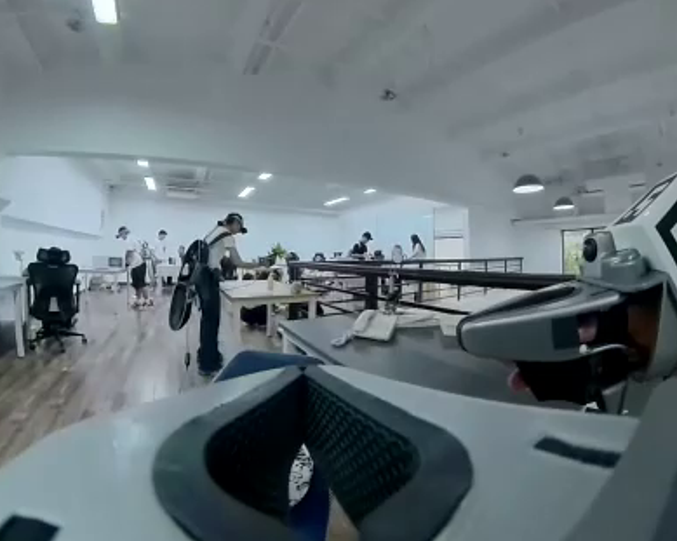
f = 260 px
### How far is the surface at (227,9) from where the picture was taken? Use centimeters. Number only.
169

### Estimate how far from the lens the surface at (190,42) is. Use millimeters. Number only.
2010

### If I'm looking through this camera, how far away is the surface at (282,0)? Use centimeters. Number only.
169

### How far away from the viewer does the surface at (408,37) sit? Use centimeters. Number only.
244

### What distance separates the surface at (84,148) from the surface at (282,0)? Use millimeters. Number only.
2549

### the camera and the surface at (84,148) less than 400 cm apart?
Yes

